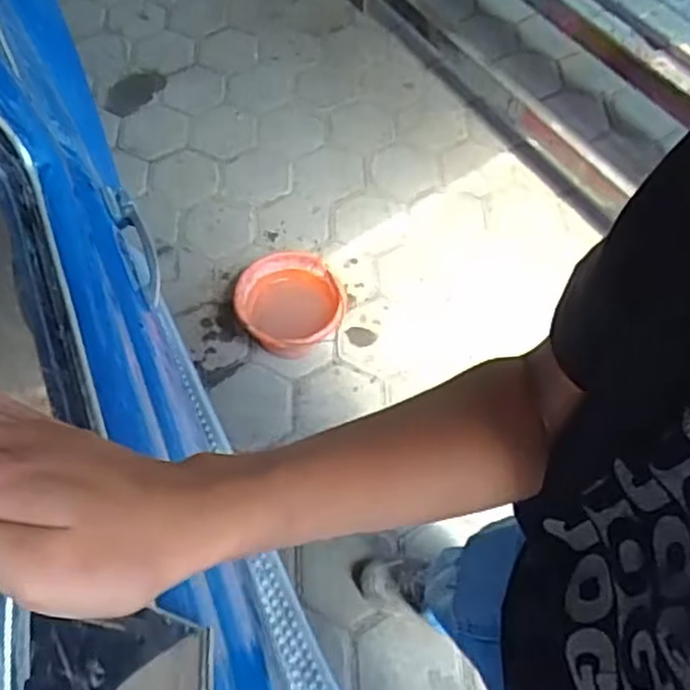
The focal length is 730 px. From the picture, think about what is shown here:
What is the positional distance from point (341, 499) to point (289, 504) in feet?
0.100

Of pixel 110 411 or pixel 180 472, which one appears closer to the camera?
pixel 180 472

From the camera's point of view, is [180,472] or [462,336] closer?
[180,472]

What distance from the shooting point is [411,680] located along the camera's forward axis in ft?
4.485

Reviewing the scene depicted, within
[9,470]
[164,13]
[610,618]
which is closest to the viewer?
[9,470]

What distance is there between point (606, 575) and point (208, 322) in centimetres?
140.2

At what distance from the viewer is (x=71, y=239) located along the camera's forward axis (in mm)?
765

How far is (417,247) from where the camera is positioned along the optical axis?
1.834 m

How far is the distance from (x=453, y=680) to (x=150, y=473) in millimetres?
1214

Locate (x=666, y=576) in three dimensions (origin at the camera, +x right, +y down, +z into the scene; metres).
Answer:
(0.155, 0.112, 0.383)

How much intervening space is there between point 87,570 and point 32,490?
3.5 centimetres

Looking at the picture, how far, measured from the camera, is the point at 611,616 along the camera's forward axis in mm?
428

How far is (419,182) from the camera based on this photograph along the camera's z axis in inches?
75.03

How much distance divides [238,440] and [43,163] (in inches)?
36.38

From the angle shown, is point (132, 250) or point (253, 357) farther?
point (253, 357)

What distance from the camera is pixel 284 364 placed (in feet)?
5.436

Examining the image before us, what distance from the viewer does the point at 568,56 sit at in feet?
6.748

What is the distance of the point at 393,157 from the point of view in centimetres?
193.8

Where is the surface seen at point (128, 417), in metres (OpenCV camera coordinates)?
(-0.196, 0.065, 0.656)

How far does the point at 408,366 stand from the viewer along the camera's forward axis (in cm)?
168.0

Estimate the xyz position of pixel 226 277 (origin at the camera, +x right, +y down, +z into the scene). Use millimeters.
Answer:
(-297, -170, 1814)

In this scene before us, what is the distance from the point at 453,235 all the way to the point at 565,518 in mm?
1423

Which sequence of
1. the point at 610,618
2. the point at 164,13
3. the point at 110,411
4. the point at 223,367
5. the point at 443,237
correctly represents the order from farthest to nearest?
the point at 164,13
the point at 443,237
the point at 223,367
the point at 110,411
the point at 610,618
